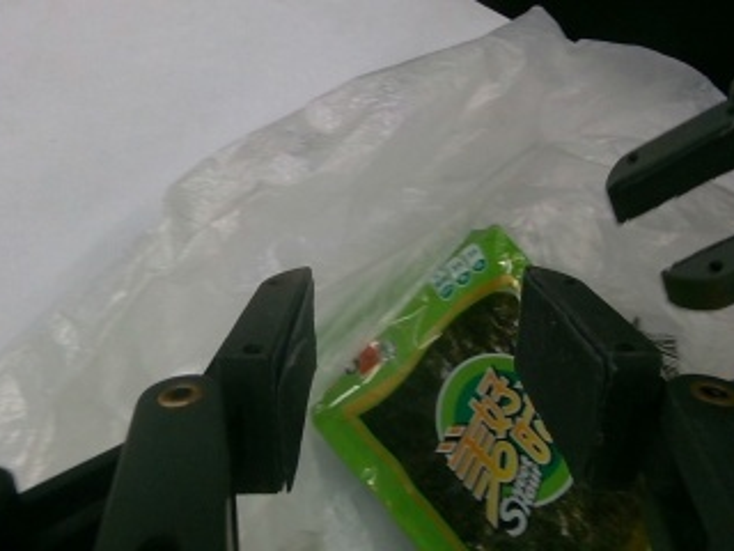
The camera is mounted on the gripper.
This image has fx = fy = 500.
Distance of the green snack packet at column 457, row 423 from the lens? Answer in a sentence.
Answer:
The estimated depth of the green snack packet at column 457, row 423 from the camera is 16.4 centimeters.
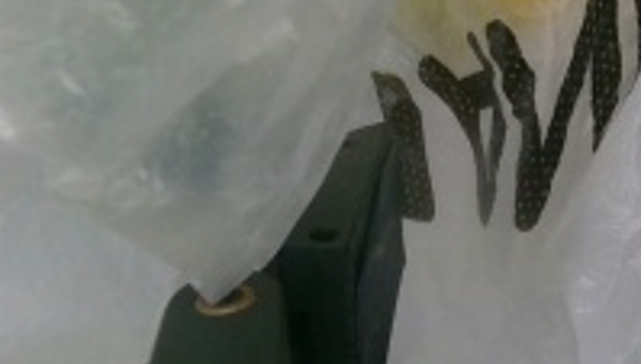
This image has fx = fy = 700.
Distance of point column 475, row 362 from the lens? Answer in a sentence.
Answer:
The estimated depth of point column 475, row 362 from the camera is 15.7 centimeters.
